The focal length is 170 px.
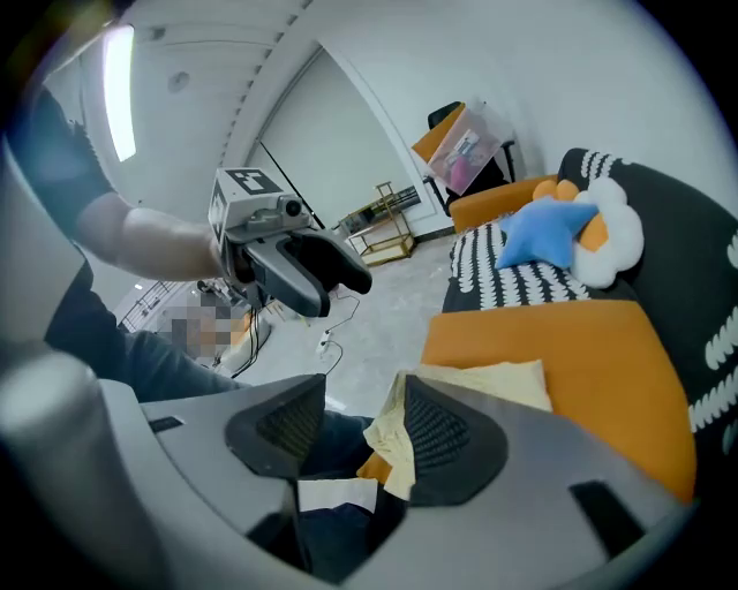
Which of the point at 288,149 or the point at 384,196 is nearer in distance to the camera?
the point at 384,196

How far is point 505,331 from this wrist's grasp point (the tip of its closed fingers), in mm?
273

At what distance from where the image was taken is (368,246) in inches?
92.29

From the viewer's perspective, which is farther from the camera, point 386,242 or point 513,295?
point 386,242

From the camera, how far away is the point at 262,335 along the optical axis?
6.589ft

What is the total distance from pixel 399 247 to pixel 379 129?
1275 millimetres

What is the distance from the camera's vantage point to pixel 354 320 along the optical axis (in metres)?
1.424

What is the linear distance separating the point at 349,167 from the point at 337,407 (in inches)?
92.75

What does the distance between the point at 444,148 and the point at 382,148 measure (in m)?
0.972

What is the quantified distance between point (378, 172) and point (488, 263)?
5.715 ft

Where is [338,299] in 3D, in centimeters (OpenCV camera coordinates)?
(-33.3, 12.2, 192.3)

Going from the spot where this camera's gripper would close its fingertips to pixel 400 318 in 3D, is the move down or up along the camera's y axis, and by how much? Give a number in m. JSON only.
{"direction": "down", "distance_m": 0.157}

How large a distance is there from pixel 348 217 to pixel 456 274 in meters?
1.854

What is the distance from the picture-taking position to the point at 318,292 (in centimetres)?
12.2

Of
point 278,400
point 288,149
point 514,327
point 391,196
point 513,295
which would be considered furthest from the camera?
point 288,149

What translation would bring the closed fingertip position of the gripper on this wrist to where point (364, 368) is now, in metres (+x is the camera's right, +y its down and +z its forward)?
(-0.013, 0.424, 0.874)

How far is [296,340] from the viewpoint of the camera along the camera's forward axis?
5.315 ft

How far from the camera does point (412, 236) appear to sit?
1.976 m

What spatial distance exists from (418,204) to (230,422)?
202.3cm

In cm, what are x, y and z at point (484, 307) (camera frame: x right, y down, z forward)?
(32.1, 5.2, 42.7)

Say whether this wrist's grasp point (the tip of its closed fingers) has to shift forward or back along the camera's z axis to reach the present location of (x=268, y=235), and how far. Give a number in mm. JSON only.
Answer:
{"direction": "forward", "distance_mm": 42}

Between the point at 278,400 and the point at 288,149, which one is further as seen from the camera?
the point at 288,149

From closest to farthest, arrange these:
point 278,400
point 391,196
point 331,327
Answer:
point 278,400, point 331,327, point 391,196

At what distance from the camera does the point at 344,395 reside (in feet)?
2.904

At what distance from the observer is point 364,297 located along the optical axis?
164.6 cm

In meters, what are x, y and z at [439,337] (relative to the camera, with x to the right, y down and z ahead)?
(0.142, 0.097, 0.324)

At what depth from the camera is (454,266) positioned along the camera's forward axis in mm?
679
